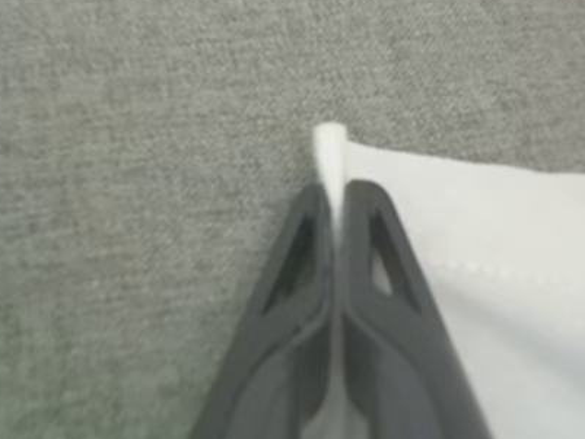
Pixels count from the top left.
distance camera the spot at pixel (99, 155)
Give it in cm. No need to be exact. Around 9 cm
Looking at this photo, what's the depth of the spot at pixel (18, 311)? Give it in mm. Around 81 mm
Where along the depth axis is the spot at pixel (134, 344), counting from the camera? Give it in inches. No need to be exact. Around 3 in
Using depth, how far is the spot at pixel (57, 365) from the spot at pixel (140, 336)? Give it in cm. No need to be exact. Around 1 cm
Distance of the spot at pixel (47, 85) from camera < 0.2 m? Yes
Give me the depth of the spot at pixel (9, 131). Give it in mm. Around 91 mm
